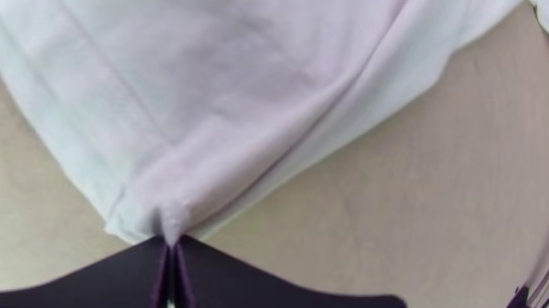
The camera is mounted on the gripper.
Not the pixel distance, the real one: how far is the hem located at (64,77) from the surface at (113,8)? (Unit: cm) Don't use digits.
Three centimetres.
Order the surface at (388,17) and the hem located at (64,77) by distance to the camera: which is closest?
The hem located at (64,77).
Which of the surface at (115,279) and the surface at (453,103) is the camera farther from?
The surface at (453,103).
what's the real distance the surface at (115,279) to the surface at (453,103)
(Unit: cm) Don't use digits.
Nineteen centimetres.
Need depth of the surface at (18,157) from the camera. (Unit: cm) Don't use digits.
Ten centimetres.
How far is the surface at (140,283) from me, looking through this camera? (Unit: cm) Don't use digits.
Six centimetres.
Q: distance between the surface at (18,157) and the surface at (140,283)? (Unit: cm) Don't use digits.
Eight centimetres.
